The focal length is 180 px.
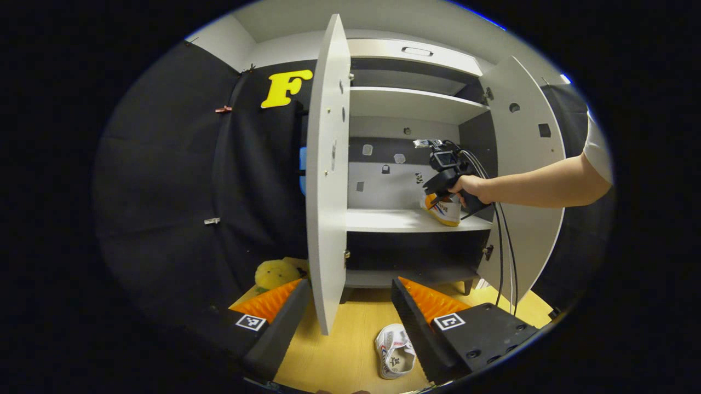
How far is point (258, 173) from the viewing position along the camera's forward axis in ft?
2.666

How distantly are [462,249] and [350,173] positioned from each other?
22.59 inches

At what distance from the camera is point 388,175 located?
27.44 inches

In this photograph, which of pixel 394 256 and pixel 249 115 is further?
pixel 249 115

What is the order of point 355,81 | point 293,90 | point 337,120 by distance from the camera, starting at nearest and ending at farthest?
point 337,120 < point 355,81 < point 293,90

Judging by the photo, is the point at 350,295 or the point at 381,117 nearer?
the point at 350,295

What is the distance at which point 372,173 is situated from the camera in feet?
2.297

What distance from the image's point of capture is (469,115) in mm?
480

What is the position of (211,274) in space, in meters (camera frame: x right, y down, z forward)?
(-0.747, 0.467, 0.633)

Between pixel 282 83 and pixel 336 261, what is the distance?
3.471ft

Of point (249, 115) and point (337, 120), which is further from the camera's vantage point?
point (249, 115)

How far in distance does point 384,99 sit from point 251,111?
29.63 inches

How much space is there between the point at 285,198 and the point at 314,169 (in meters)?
0.707

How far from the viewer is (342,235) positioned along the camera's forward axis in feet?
1.238

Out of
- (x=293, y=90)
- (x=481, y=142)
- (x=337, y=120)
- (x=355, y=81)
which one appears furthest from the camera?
(x=293, y=90)

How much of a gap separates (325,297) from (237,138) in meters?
0.978

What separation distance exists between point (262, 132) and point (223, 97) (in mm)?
436

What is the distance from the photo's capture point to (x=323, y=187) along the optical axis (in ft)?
0.719

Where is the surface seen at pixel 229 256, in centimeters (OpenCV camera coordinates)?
(-71.7, 39.3, 80.9)

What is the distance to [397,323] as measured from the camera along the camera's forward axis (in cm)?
37.8

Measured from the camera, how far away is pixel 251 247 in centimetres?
86.1

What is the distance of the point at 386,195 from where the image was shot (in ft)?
2.327

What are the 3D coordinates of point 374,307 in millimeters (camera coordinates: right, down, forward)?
(78, 403, 464)
